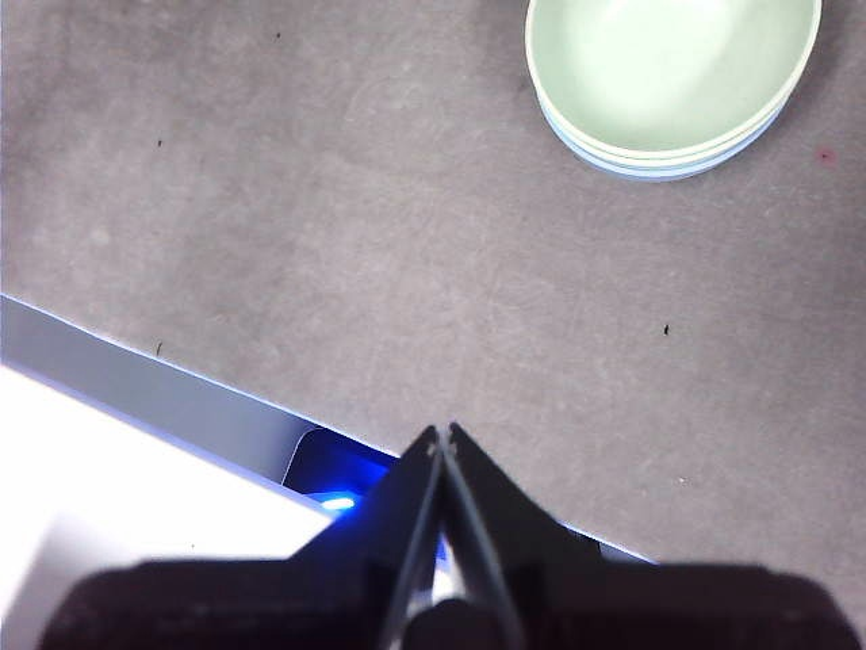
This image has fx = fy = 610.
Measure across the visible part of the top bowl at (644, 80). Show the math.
Actual size ≈ 12.4 cm
Edges: (533, 80), (797, 80)
Apparent size = 797 - 533 = 264 px
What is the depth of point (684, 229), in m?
0.366
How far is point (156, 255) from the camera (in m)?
0.452
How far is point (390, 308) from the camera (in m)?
0.404
